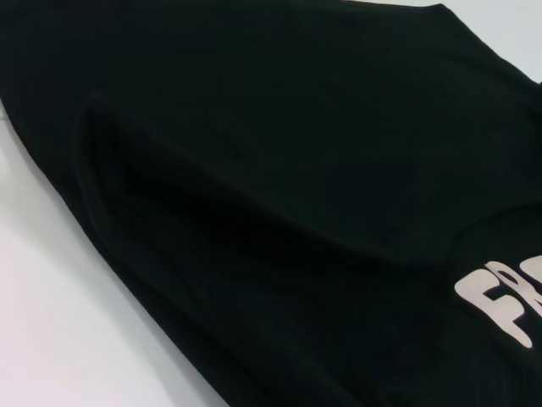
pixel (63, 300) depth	23cm
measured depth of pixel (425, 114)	43cm
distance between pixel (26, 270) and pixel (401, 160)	26cm
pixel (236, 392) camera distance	22cm
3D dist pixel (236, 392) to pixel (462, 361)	12cm
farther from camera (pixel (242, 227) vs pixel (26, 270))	pixel (242, 227)
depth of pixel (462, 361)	26cm
